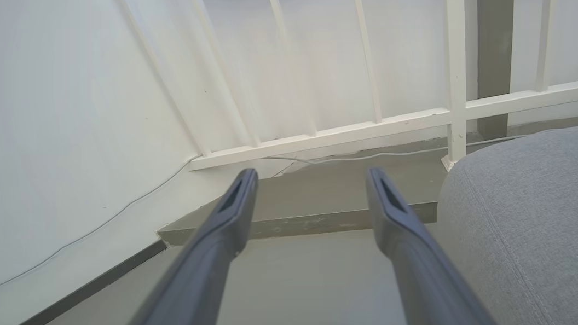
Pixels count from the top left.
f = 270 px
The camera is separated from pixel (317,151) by 106 cm.
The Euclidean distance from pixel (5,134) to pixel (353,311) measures 97 cm.
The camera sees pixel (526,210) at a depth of 28 cm.
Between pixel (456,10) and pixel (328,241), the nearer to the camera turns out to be pixel (456,10).
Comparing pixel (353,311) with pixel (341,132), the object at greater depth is pixel (341,132).
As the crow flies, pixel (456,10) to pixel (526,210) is 51 cm.
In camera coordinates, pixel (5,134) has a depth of 69 cm.
